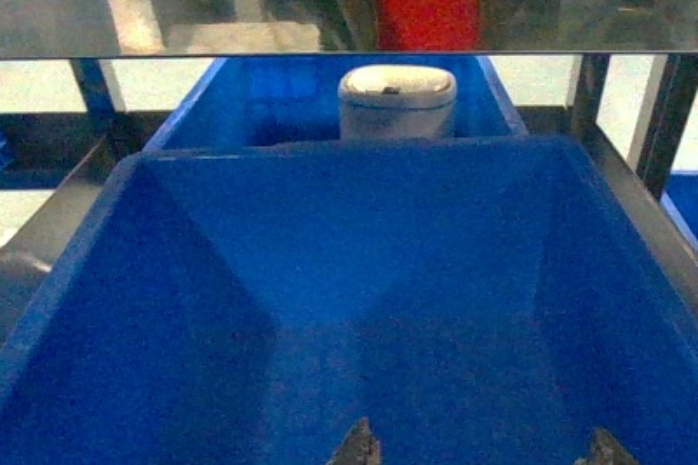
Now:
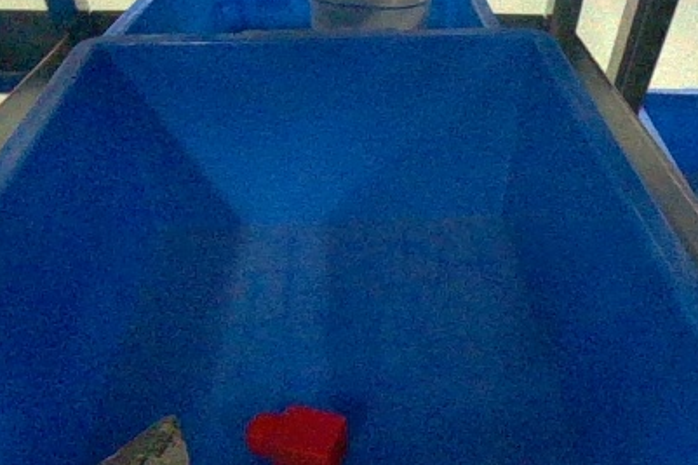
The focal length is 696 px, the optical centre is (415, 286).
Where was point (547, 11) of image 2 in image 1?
[567, 102]
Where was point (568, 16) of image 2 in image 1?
[588, 106]
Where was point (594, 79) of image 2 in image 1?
[618, 173]
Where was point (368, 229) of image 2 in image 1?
[400, 328]
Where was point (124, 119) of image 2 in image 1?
[164, 229]
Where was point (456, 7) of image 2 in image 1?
[482, 106]
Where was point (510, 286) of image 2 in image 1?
[545, 387]
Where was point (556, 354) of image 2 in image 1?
hidden
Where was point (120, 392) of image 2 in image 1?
out of view
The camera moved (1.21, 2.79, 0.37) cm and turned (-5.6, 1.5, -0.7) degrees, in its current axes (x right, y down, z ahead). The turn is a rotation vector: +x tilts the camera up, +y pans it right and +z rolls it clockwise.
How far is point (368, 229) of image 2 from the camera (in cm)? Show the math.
In image 1: (400, 328)
Lens distortion: small
Without the rotation = (400, 328) rotated by (5.6, -1.5, 0.7) degrees = (382, 260)
Parallax in y = 260 - 229 = 31 px
Pixels from centre = 260 - 286 = -26 px
Depth = (focal length * move down - pixels from centre * move ahead) / parallax = (696 * 2.79 - (-26) * 0.37) / 31 = (1941.84 - (-9.62)) / 31 = 1951.46 / 31 = 63.0 cm
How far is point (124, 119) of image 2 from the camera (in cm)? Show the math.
In image 1: (164, 229)
Lens distortion: small
Without the rotation = (164, 229) rotated by (5.6, -1.5, 0.7) degrees = (141, 156)
Parallax in y = 156 - 119 = 37 px
Pixels from centre = 156 - 286 = -130 px
Depth = (focal length * move down - pixels from centre * move ahead) / parallax = (696 * 2.79 - (-130) * 0.37) / 37 = (1941.84 - (-48.1)) / 37 = 1989.94 / 37 = 53.8 cm
